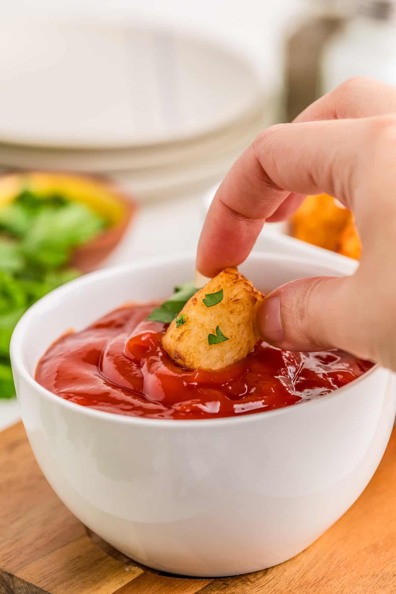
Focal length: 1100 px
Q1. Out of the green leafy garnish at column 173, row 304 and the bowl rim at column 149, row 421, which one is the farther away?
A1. green leafy garnish

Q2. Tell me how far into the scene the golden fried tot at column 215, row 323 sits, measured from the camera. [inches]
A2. 11.1

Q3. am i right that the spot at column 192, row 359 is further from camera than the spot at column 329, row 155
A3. yep

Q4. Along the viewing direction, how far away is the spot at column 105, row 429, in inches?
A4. 9.9

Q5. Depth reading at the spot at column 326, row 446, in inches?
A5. 10.2

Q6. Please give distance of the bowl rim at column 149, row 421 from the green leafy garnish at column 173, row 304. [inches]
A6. 2.6

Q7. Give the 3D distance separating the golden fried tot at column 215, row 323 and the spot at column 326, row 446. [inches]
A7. 1.8

